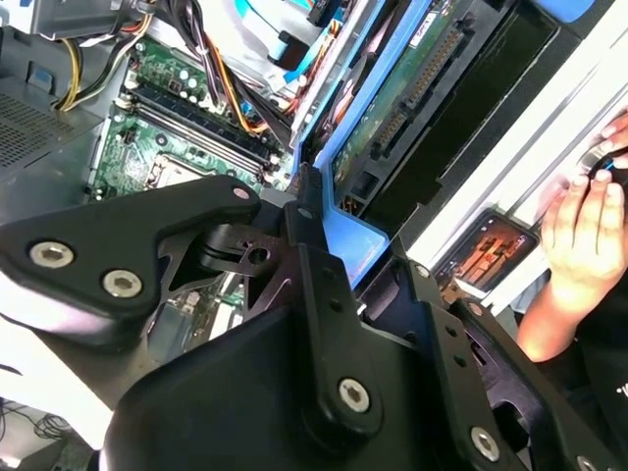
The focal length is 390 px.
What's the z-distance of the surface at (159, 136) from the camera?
From the viewpoint of this photo, the surface at (159, 136) is 38.0 cm away.

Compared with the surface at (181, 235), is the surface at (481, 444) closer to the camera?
yes

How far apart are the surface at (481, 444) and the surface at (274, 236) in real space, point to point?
A string stretched from the surface at (481, 444) to the surface at (274, 236) would measure 6.6 cm.

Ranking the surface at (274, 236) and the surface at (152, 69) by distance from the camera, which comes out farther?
Comparing how far the surface at (274, 236) and the surface at (152, 69) are from the camera, the farther is the surface at (152, 69).

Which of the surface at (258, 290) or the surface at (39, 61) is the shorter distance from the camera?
Looking at the surface at (258, 290) and the surface at (39, 61), what sits nearer the lens is the surface at (258, 290).

